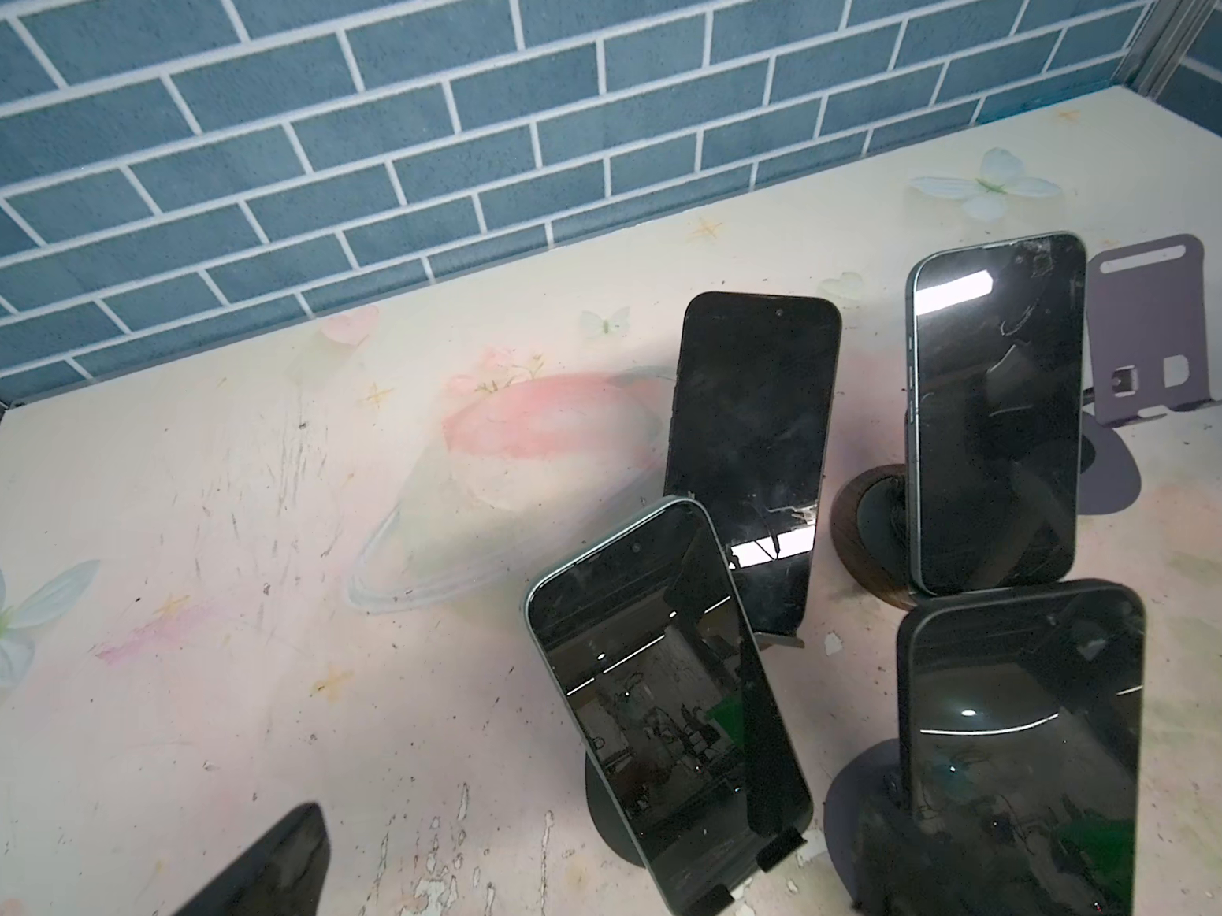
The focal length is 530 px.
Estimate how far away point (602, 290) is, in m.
0.47
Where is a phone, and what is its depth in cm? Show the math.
Location: (639, 628)
Edge pixels: (589, 757), (765, 676)
Apparent span = √((765 − 589)² + (757 − 676)²) = 194 px
Real span ≈ 7.1 cm
Distance = focal length × real span ÷ apparent span = 530 × 7.1 ÷ 194 = 19.4 cm
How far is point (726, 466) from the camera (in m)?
0.25
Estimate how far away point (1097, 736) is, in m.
0.16
